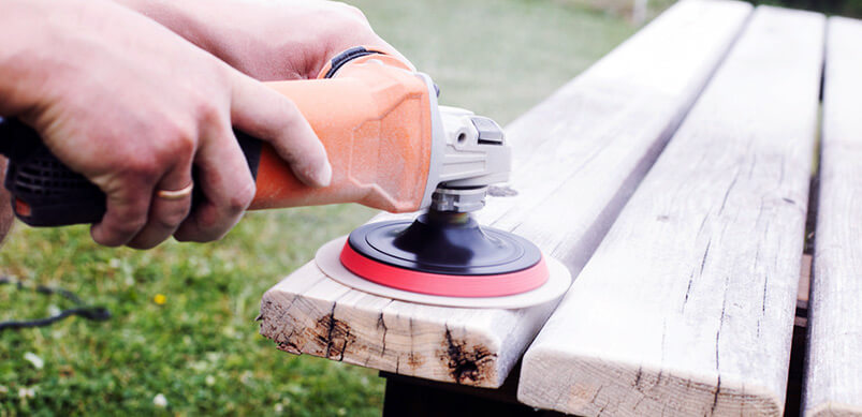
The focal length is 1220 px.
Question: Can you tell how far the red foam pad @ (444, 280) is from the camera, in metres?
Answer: 0.74

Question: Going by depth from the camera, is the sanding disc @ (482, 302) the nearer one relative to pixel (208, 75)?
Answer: no

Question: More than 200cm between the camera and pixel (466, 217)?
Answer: no

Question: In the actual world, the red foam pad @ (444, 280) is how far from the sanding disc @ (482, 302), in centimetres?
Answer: 3

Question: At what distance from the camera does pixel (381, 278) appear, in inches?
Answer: 29

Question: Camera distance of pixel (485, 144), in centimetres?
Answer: 76

